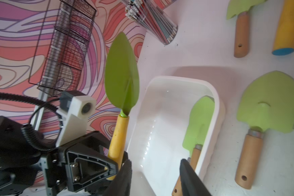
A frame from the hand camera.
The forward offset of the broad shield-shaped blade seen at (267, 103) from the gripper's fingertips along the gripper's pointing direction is 10 centimeters.
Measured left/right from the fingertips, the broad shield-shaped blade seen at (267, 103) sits 18 centimeters to the right.
